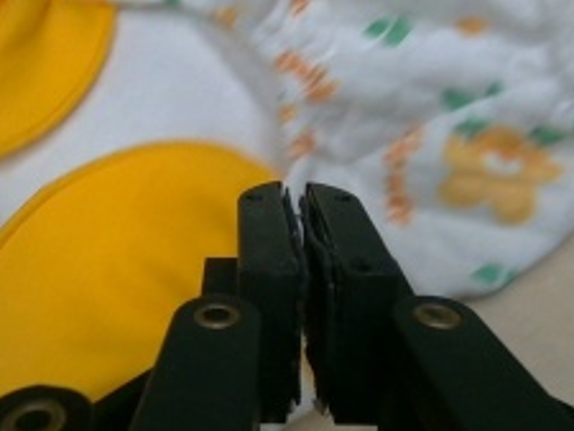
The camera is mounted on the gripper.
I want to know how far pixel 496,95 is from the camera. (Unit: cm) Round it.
14 centimetres
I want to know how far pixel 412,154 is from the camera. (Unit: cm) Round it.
13 centimetres
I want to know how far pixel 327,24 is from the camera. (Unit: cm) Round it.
15 centimetres
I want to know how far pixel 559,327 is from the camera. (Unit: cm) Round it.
14 centimetres
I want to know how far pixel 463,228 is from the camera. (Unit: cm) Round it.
12 centimetres
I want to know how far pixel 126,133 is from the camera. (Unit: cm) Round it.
15 centimetres
